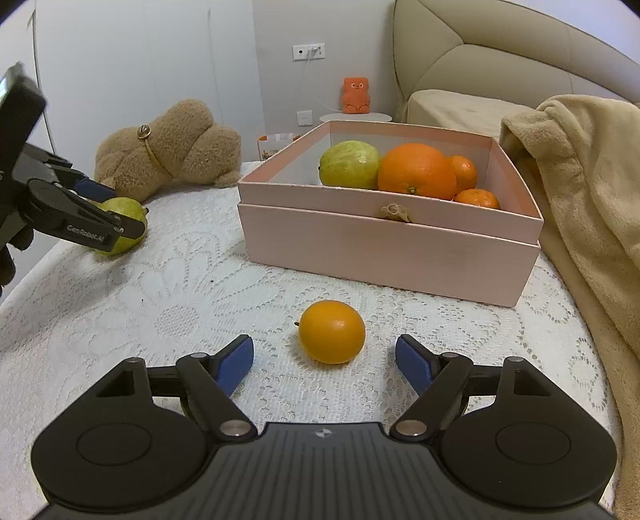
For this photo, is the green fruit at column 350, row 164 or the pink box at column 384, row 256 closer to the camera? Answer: The pink box.
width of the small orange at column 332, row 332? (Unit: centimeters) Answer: 3.4 centimeters.
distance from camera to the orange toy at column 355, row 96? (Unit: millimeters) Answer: 1323 millimeters.
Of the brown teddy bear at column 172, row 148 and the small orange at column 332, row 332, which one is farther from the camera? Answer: The brown teddy bear.
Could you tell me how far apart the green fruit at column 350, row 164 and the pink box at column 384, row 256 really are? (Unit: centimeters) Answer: 11.8 centimeters.
